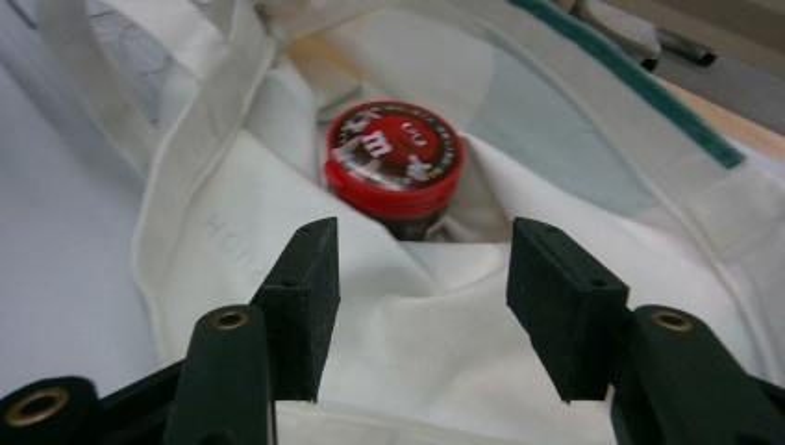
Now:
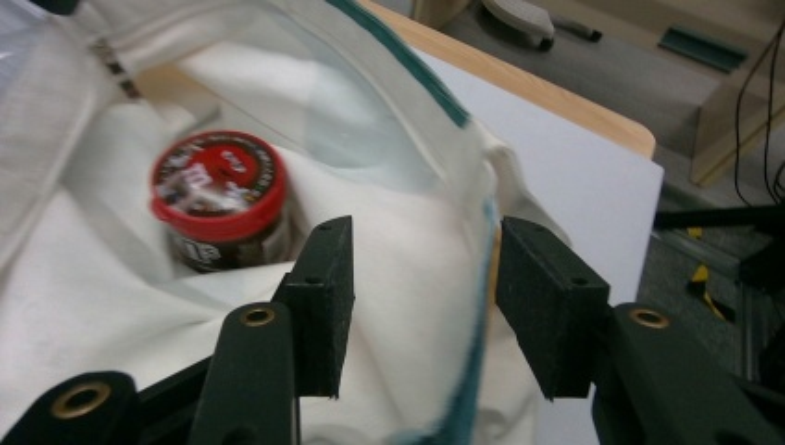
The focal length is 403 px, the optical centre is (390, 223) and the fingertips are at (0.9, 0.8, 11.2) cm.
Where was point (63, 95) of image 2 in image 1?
[240, 50]
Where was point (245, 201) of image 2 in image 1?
[426, 177]
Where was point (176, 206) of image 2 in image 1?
[353, 172]
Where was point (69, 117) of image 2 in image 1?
[249, 73]
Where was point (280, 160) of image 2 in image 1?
[462, 141]
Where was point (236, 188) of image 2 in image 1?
[417, 162]
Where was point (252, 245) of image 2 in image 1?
[418, 229]
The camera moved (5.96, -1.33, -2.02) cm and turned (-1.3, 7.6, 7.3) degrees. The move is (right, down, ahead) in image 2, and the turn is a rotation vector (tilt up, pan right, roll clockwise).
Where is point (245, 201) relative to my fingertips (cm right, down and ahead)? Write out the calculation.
Match in image 1: (426, 177)
Lens distortion: small
With the camera's turn undone = (426, 177) rotated by (1.3, -7.6, -7.3) degrees = (366, 167)
Disparity in x = 366 - 245 = 121 px
Pixels from centre = 366 - 390 = -24 px
Depth = (focal length · move right - pixels from centre · move ahead) / disparity = (403 · 5.96 - (-24) · (-2.02)) / 121 = (2401.88 - 48.48) / 121 = 2353.4 / 121 = 19.4 cm
Right of the camera = (x - centre x) · depth / focal length = (245 - 390) · 19.4 / 403 = -7.0 cm
Down from the camera = (y - centre y) · depth / focal length = (201 - 223) · 19.4 / 403 = -1.1 cm
From the fingertips = (right, down, depth) - fingertips = (-7.0, -1.1, 19.4) - (0.9, 0.8, 11.2) = (-7.9, -1.9, 8.2) cm
If I closed now, would that point be between the fingertips? no
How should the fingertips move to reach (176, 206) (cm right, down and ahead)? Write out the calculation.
Match in image 1: (353, 172)
Lens distortion: small
With the camera's turn undone = (353, 172) rotated by (1.3, -7.6, -7.3) degrees = (291, 170)
Disparity in x = 291 - 176 = 115 px
Pixels from centre = 291 - 390 = -99 px
Depth = (focal length · move right - pixels from centre · move ahead) / disparity = (403 · 5.96 - (-99) · (-2.02)) / 115 = (2401.88 - 199.98) / 115 = 2201.9 / 115 = 19.1 cm
Right of the camera = (x - centre x) · depth / focal length = (176 - 390) · 19.1 / 403 = -10.1 cm
Down from the camera = (y - centre y) · depth / focal length = (206 - 223) · 19.1 / 403 = -0.8 cm
From the fingertips = (right, down, depth) - fingertips = (-10.1, -0.8, 19.1) - (0.9, 0.8, 11.2) = (-11.0, -1.6, 7.9) cm
If I closed now, would that point be between the fingertips? no
